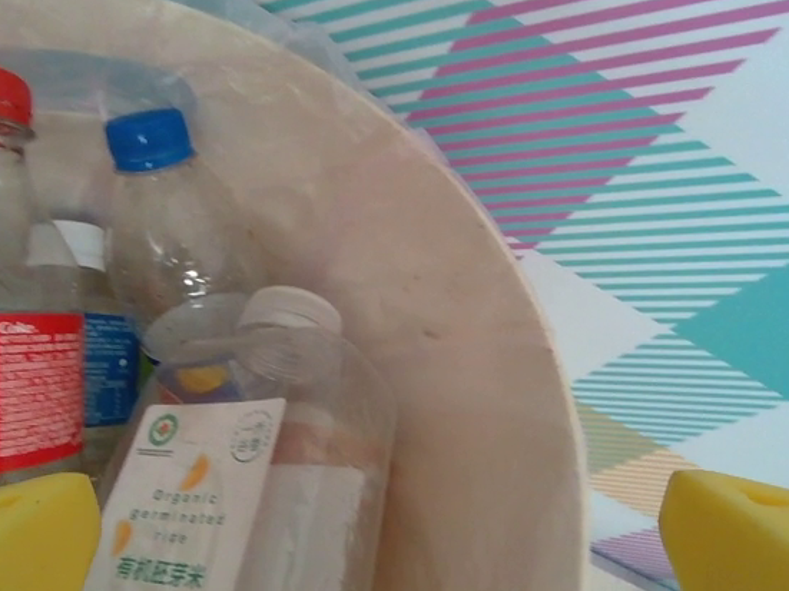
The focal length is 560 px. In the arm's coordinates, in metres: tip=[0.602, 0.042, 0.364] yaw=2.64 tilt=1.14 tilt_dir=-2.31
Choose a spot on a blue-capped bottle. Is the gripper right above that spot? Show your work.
Blue-capped bottle: pixel (184, 258)
Going straight down, the gripper lands at: (250, 576)
Gap right in the image ≈ -0.034 m
Gap up in the image ≈ 0.122 m
Image right, in the arm's axes = (cos(yaw), sin(yaw)) = (cos(2.64), sin(2.64)) = (-0.877, 0.481)
Image up, in the arm's axes = (-sin(yaw), cos(yaw)) = (-0.481, -0.877)
Move = gap right × image right + gap up × image up = -0.034 × (-0.877, 0.481) + 0.122 × (-0.481, -0.877) = (-0.029, -0.123) m
Goal = tip + move = (0.602, 0.042) + (-0.029, -0.123) = (0.573, -0.081) m
Length of the move = √((-0.029)² + (-0.123)²) = 0.126 m
Lined up (within 0.02 m)? 0.126 ≥ 0.02, so no
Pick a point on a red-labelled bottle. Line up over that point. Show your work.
Red-labelled bottle: pixel (2, 315)
Going straight down, the gripper lands at: (250, 576)
Gap right in the image ≈ -0.080 m
Gap up in the image ≈ 0.065 m
Image right, in the arm's axes = (cos(yaw), sin(yaw)) = (cos(2.64), sin(2.64)) = (-0.877, 0.481)
Image up, in the arm's axes = (-sin(yaw), cos(yaw)) = (-0.481, -0.877)
Move = gap right × image right + gap up × image up = -0.080 × (-0.877, 0.481) + 0.065 × (-0.481, -0.877) = (0.039, -0.095) m
Goal = tip + move = (0.602, 0.042) + (0.039, -0.095) = (0.641, -0.053) m
Length of the move = √(0.039² + (-0.095)²) = 0.103 m
Lined up before the move (within 0.02 m)? 0.103 ≥ 0.02, so no
